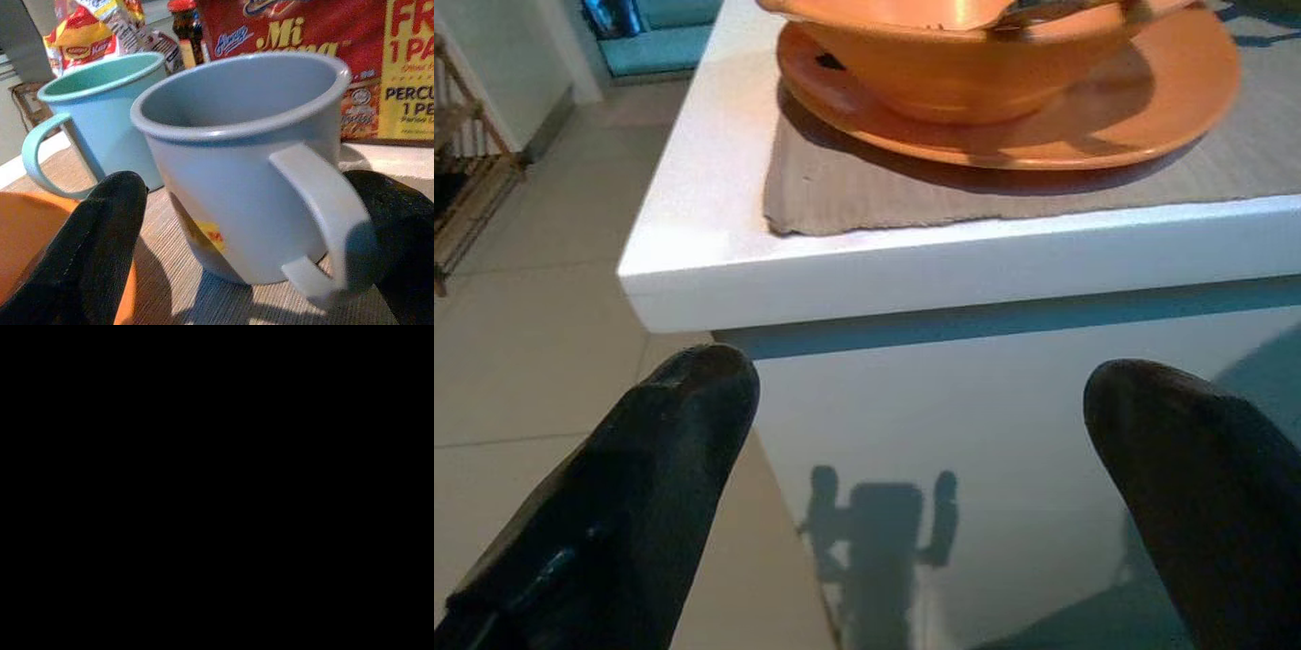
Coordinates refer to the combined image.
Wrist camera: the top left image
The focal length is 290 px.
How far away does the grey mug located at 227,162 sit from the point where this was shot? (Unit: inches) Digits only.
3.4
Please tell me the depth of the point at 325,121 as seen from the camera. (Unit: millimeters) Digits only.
87
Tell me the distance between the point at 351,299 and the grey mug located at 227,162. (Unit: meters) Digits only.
0.049
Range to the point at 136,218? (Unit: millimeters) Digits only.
90
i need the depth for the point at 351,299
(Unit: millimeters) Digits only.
75
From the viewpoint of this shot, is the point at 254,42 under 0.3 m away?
Yes.
